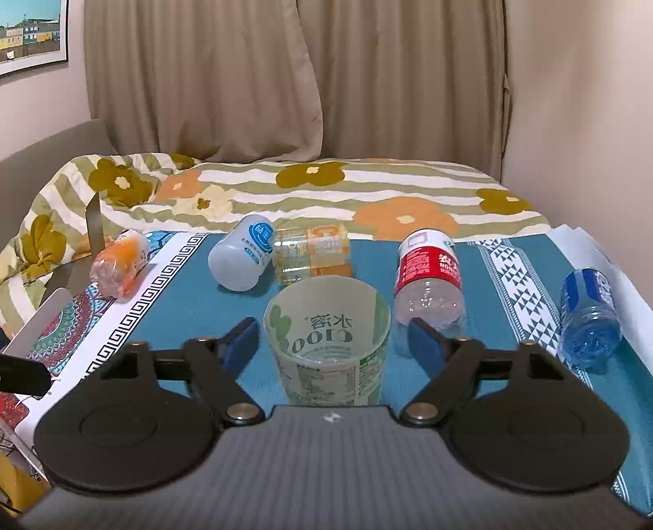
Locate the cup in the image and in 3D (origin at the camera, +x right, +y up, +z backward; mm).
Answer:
(327, 338), at (-2, -47, -158)

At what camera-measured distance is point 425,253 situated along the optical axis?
10.59 inches

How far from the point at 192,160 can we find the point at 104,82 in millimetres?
754

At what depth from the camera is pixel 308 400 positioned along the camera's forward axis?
0.400ft

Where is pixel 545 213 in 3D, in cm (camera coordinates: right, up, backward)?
(82.6, 14.4, -96.2)

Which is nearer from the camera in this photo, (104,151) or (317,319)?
(317,319)

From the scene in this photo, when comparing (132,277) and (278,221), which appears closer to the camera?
(132,277)

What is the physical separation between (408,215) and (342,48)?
0.879 m

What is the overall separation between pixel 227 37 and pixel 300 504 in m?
1.559

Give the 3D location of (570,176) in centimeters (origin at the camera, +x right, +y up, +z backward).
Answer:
(81.9, 25.4, -78.3)

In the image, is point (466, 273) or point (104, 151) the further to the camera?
point (104, 151)

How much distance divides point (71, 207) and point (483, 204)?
148.4cm

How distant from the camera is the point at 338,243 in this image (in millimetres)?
302

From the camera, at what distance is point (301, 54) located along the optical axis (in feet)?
3.508

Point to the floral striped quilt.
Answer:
(310, 192)

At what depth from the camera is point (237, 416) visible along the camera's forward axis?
5.5 centimetres

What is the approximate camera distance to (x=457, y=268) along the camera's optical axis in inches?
10.47

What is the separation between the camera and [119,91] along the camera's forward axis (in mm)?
1189

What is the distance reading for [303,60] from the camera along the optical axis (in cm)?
108.3
